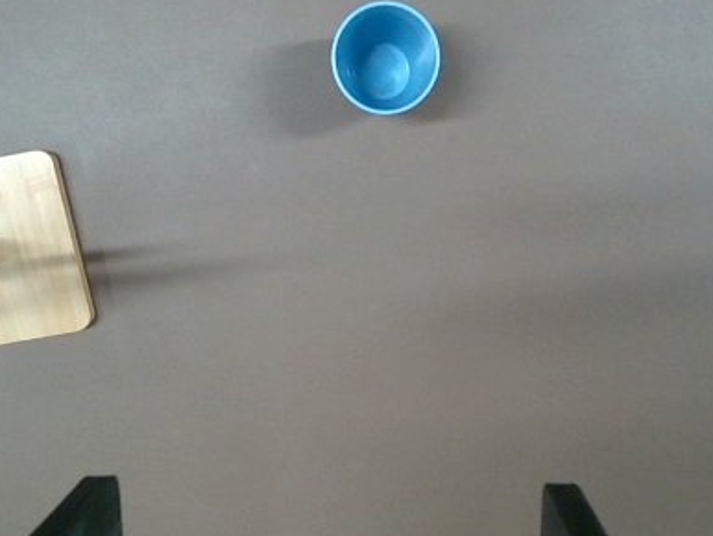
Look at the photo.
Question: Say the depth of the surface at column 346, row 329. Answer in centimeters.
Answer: 65.3 cm

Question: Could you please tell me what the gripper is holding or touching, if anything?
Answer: The gripper isn't holding or touching anything.

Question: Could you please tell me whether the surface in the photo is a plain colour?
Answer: Yes, it's plain grey.

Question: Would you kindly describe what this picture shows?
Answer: A blue cup and part of a light wooden board rest on a plain grey surface, with the two dark fingertips of a gripper visible at the bottom edge.

